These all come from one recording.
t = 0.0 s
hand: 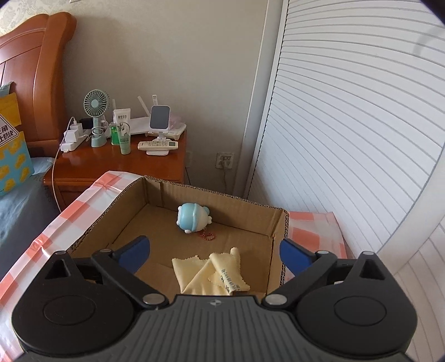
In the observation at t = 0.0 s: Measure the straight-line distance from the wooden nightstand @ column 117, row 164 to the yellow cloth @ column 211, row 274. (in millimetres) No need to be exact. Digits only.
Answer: 486
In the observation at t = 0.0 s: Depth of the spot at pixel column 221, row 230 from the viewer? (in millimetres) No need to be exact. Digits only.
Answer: 345
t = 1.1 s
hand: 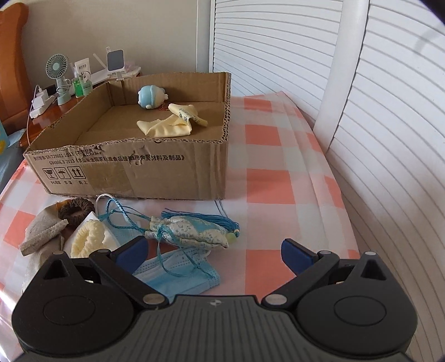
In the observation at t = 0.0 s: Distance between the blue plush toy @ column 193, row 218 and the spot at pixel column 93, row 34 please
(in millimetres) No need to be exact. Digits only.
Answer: 867
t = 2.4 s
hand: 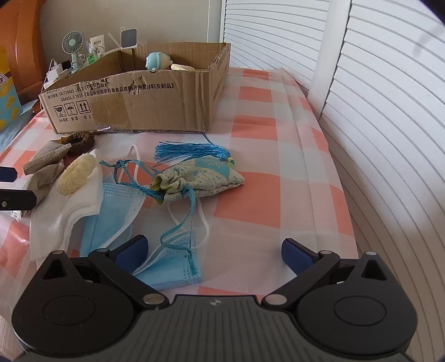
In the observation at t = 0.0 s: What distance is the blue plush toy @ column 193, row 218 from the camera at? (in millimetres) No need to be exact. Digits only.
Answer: 309
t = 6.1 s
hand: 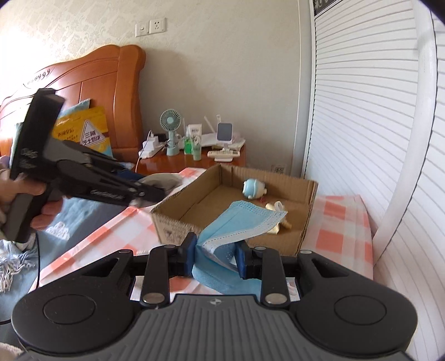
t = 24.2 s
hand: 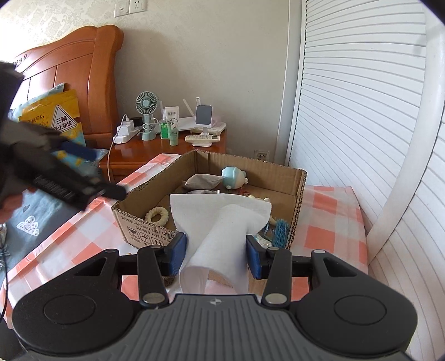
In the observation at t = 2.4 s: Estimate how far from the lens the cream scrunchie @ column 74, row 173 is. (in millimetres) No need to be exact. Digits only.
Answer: 145
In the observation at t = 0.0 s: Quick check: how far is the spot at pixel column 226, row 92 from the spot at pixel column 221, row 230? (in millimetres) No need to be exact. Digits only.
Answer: 677
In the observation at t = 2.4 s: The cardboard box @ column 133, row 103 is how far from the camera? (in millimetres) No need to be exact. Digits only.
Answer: 206
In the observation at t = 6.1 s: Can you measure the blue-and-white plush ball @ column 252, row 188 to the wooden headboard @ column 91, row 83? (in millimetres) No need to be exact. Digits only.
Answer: 1014
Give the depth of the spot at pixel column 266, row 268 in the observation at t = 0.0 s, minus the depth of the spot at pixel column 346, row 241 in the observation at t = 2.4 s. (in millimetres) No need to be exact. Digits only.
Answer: 139
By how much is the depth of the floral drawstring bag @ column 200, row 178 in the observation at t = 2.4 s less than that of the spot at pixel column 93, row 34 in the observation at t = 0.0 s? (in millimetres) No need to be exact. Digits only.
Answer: 394
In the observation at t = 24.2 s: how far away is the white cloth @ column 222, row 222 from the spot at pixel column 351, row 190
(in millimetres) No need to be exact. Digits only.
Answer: 459
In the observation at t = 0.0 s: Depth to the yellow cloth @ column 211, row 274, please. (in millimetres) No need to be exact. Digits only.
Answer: 261
